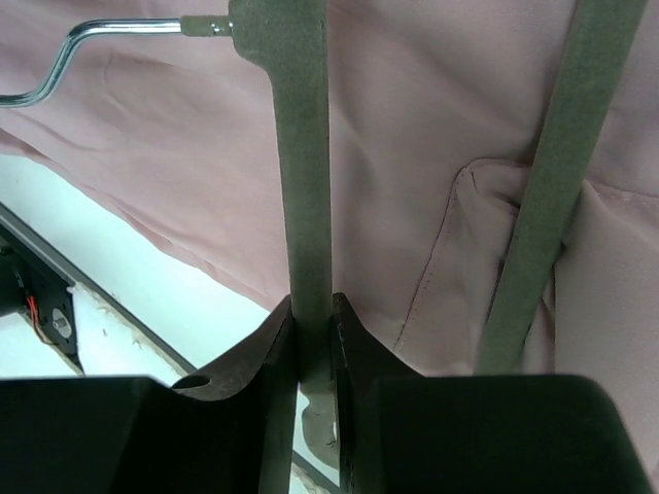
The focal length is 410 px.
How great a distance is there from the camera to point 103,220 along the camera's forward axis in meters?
0.288

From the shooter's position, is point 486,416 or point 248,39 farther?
point 248,39

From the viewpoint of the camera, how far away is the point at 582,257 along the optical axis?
10.5 cm

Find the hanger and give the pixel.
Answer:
[299,153]

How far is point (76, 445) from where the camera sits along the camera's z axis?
0.100 ft

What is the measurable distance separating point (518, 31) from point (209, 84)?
0.106 meters

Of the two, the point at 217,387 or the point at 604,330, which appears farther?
the point at 604,330

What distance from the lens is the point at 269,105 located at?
14.1 cm

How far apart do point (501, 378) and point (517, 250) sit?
0.284 ft

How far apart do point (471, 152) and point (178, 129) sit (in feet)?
0.380

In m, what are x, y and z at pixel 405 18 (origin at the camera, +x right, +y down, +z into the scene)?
(0.019, -0.060, 0.104)

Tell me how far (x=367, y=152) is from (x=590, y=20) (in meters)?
0.064

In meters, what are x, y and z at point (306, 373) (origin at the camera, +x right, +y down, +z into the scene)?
(-0.008, 0.039, 0.129)

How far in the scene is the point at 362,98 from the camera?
120 mm

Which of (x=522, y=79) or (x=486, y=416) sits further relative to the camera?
(x=522, y=79)

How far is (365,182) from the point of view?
135 mm

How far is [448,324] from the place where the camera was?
0.143m

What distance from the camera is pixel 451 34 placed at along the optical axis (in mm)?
100
